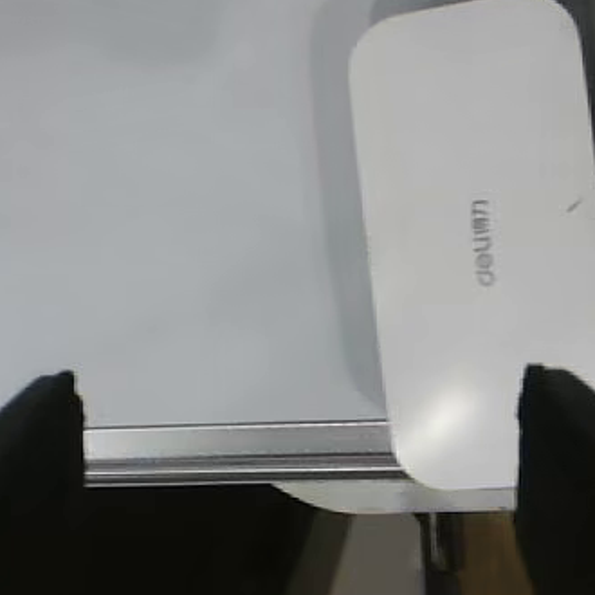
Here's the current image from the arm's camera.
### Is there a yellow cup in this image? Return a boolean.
false

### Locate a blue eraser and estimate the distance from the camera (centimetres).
not in view

